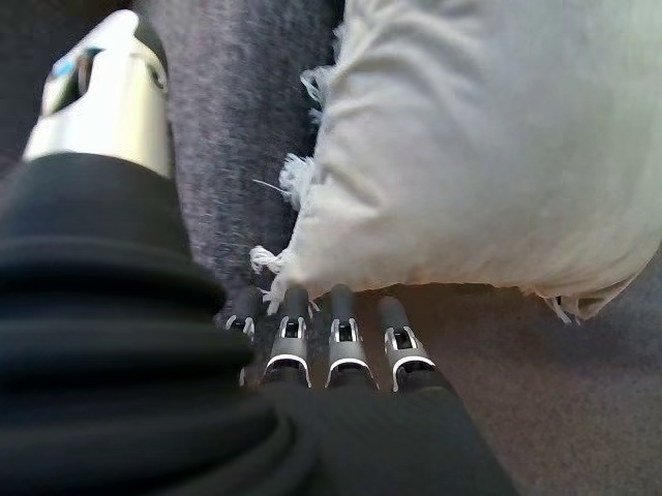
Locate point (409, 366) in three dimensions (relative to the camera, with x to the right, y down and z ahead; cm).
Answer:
(3.1, 3.3, 9.0)

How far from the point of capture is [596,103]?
17.3 cm

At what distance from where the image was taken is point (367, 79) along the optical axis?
0.183m

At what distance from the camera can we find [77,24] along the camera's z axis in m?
0.512

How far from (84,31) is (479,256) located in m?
0.709

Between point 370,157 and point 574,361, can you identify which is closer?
point 370,157

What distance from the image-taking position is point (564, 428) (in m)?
0.352

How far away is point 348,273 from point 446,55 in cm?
13.4

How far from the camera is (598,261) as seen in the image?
246 millimetres

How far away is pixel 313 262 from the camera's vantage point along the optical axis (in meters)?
0.201

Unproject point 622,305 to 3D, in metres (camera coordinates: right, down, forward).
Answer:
(0.335, 0.055, 0.312)

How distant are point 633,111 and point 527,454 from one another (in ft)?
1.325

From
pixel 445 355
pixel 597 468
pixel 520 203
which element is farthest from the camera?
pixel 445 355

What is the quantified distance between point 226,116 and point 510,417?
48.7 cm

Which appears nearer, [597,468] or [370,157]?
[370,157]

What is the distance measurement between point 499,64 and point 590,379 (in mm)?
367

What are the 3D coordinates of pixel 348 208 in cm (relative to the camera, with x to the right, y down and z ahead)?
(2.7, -2.7, 18.7)

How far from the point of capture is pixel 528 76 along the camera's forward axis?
16.1cm

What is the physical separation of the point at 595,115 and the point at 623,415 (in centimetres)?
33.2

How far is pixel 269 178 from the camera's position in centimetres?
23.3

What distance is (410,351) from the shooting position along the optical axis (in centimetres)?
9.4

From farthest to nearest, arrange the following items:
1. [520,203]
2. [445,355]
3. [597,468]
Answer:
[445,355] → [597,468] → [520,203]
